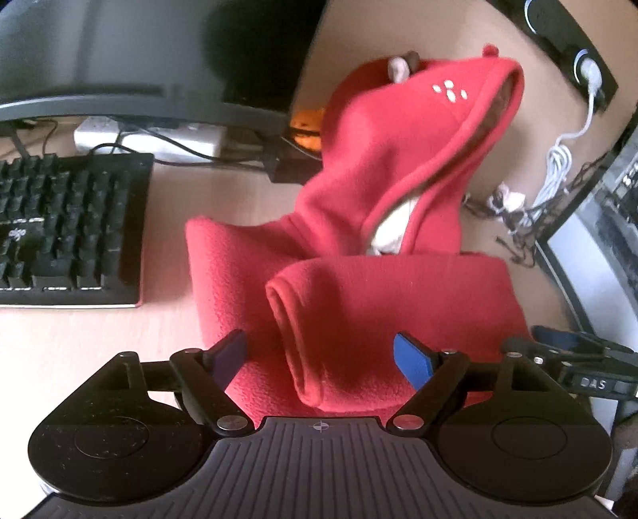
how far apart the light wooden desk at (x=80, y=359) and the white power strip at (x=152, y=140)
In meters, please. 0.206m
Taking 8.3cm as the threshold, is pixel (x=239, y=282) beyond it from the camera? Yes
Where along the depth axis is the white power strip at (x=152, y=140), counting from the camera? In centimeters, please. 23.3cm
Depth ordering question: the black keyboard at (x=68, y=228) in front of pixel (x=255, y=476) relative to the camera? No
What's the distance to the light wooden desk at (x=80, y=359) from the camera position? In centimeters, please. 12.8cm
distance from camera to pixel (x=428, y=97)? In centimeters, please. 18.6cm
